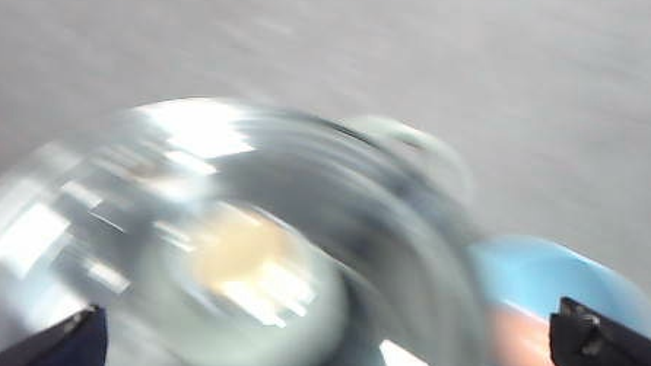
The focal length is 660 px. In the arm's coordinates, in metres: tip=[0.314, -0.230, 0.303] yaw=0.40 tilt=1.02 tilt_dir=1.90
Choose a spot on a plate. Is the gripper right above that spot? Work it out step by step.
Plate: at (555, 267)
Where the gripper would land: below the image
Gap right in the image ≈ 0.168 m
Gap up in the image ≈ 0.166 m
Image right, in the arm's axes = (cos(yaw), sin(yaw)) = (cos(0.40), sin(0.40)) = (0.921, 0.389)
Image up, in the arm's axes = (-sin(yaw), cos(yaw)) = (-0.389, 0.921)
Move = gap right * image right + gap up * image up = 0.168 * (0.921, 0.389) + 0.166 * (-0.389, 0.921) = (0.090, 0.218) m
Target = tip + move = (0.314, -0.230) + (0.090, 0.218) = (0.404, -0.012) m
Distance to move = sqrt(0.090^2 + 0.218^2) = 0.236 m
Lined up (within 0.02 m)? 0.236 >= 0.02, so no
